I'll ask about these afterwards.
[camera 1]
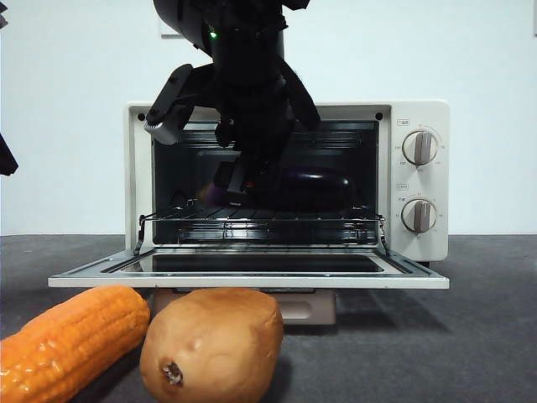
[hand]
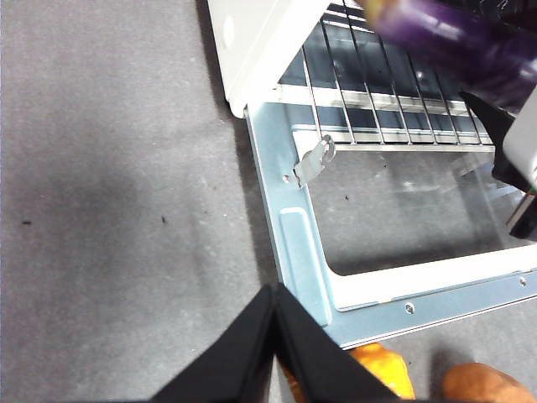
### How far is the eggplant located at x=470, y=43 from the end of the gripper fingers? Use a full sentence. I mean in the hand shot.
Measured from the fingertips, the eggplant located at x=470, y=43 is 0.21 m away.

